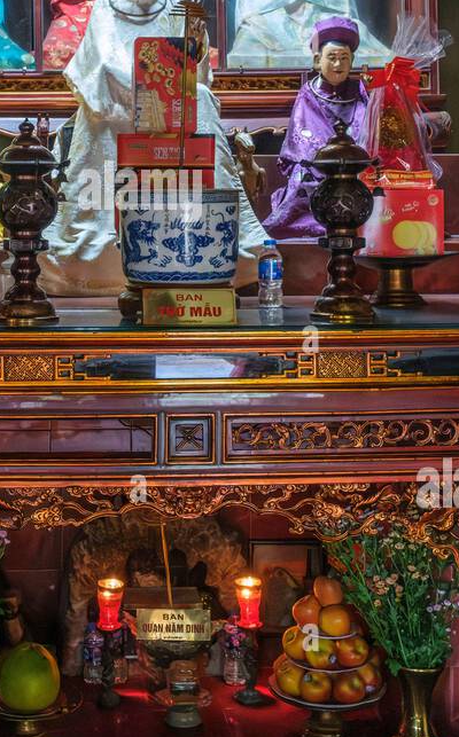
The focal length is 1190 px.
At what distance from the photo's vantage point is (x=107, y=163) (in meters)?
4.64

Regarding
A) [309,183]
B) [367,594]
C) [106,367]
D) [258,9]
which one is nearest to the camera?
[106,367]

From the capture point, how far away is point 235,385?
11.0ft

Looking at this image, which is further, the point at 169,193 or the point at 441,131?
the point at 441,131

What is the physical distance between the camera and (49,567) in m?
4.32

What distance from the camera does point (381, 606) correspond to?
3917 mm

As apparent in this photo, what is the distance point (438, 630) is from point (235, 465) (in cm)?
97

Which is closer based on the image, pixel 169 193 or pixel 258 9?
pixel 169 193

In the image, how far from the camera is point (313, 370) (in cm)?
339

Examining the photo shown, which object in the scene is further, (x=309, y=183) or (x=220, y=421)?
(x=309, y=183)

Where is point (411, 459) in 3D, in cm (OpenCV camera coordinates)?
(51, 25, 346)

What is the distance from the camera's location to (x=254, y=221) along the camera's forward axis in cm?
465

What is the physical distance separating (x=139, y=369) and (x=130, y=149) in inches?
25.6

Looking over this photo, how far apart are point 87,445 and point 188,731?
3.61 feet

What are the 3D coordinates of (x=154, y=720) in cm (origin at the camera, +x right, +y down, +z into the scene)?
(-25, 116, 408)

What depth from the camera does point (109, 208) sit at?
457 cm

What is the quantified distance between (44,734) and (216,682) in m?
0.71

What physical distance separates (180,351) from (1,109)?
280cm

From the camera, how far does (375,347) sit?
134 inches

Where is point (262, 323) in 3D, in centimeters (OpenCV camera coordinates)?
(9, -13, 350)

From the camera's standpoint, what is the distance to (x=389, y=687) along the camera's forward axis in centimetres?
436

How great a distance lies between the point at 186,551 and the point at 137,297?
1.10m

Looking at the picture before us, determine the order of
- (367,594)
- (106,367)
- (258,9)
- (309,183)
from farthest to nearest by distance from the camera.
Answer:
(258,9), (309,183), (367,594), (106,367)
